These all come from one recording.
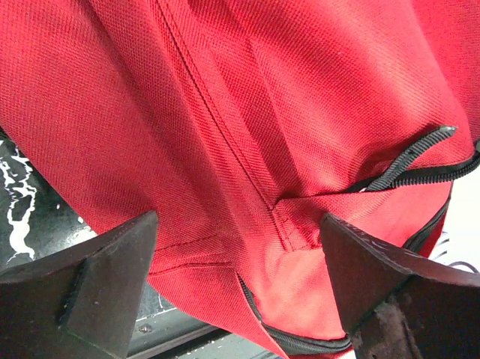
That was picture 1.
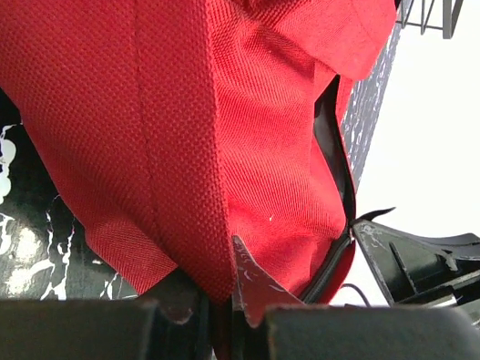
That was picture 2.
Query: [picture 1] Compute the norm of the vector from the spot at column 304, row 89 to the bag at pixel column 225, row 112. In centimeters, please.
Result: about 3.6cm
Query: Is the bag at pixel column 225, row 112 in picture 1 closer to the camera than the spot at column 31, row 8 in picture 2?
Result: no
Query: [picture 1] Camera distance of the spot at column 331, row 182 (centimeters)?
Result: about 14.6cm
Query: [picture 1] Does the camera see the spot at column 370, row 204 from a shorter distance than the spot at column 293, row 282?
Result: yes
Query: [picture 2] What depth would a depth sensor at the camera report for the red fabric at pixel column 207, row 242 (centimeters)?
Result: about 9.3cm
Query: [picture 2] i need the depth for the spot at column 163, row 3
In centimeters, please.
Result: about 9.2cm
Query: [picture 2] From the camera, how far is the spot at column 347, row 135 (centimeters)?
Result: about 61.8cm
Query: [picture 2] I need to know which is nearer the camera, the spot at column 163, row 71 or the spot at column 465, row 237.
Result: the spot at column 163, row 71
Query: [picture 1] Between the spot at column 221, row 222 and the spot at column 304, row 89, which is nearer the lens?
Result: the spot at column 304, row 89
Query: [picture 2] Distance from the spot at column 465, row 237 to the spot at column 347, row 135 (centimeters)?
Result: about 31.2cm
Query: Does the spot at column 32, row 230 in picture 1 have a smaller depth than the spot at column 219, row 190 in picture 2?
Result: no
